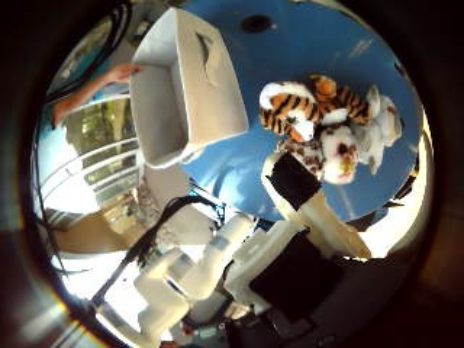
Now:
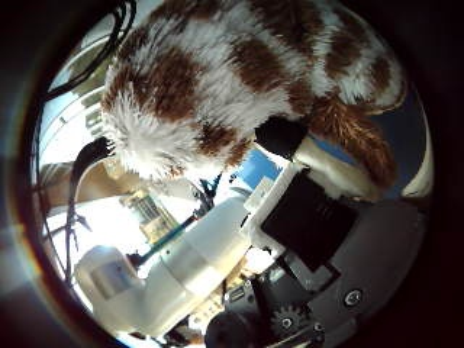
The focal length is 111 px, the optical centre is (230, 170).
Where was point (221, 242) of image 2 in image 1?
[231, 231]
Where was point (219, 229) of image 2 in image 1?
[230, 226]
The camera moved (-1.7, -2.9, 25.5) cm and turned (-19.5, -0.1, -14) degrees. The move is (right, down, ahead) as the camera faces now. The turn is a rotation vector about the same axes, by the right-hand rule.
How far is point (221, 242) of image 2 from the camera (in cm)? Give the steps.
In image 1: (231, 231)
Lens distortion: too large to triangulate
Depth by eye: about 14.0 cm
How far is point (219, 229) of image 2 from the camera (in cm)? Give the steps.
In image 1: (230, 226)
Lens distortion: too large to triangulate
Depth by eye: about 15.3 cm
